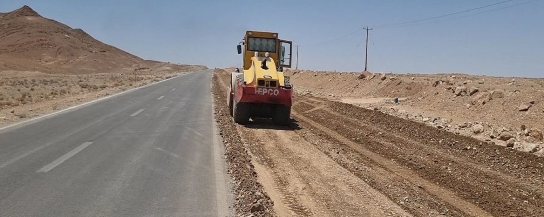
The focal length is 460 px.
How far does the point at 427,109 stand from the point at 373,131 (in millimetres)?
8218

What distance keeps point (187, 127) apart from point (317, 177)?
6875 mm

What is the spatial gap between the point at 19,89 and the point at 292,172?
30328 millimetres

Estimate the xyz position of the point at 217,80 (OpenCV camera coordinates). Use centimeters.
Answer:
(-688, -357, 5806)

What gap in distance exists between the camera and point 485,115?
17344mm

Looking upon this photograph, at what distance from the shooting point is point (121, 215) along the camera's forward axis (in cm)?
587

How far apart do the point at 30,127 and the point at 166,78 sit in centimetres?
4985

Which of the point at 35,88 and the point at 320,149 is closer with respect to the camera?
the point at 320,149

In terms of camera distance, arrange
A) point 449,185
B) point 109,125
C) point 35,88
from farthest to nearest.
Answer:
point 35,88, point 109,125, point 449,185

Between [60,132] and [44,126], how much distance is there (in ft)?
5.51

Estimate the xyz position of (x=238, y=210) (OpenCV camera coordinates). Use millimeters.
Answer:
(-467, 1419, 6375)

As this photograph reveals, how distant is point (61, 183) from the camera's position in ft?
23.7

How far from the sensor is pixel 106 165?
336 inches

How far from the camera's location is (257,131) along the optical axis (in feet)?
47.8

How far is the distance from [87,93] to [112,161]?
75.4ft

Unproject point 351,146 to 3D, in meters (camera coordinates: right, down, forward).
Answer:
(2.06, 1.00, 12.01)

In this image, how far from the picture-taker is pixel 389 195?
7.39 metres

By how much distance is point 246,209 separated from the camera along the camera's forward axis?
641cm

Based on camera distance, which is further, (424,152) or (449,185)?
(424,152)

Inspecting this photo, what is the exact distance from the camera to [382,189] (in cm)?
775

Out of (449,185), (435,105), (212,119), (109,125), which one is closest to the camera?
(449,185)

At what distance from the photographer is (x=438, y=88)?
24328 millimetres

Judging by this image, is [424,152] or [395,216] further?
[424,152]
